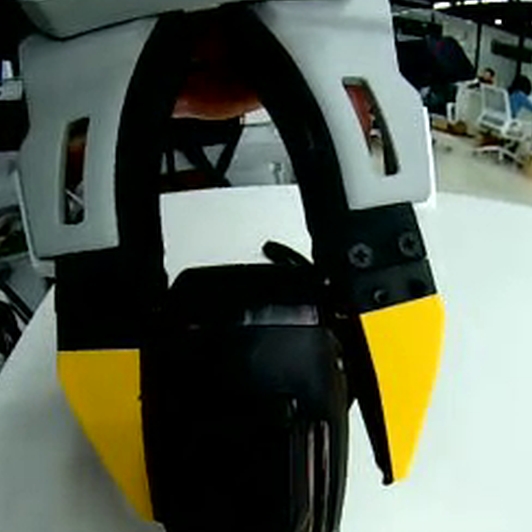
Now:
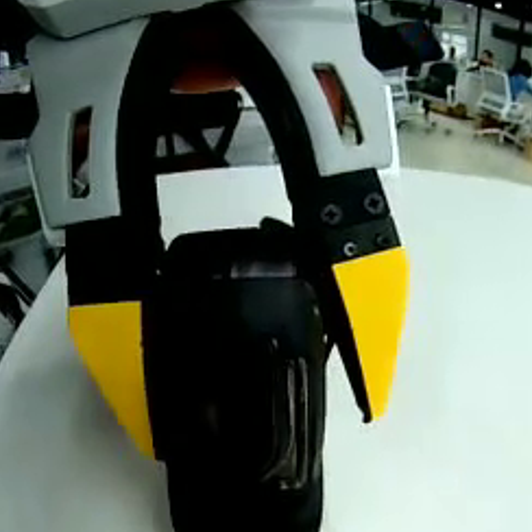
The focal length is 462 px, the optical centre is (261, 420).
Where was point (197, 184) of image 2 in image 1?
[205, 206]
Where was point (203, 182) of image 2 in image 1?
[212, 204]
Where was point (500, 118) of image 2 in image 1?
[500, 136]
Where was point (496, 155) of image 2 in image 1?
[495, 173]
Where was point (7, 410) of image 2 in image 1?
out of view
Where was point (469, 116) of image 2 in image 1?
[469, 133]
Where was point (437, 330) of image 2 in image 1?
[448, 364]
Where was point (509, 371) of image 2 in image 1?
[522, 408]
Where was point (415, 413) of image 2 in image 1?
[427, 455]
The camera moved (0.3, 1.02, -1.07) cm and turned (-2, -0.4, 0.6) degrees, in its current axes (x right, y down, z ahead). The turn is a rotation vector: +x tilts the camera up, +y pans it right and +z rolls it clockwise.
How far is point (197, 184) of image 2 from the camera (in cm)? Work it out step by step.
Match in image 1: (205, 206)
Lens distortion: too large to triangulate
Depth ≈ 43.4 cm
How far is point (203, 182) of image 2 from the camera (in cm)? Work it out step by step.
Match in image 1: (212, 204)
Lens distortion: too large to triangulate
Depth ≈ 44.1 cm
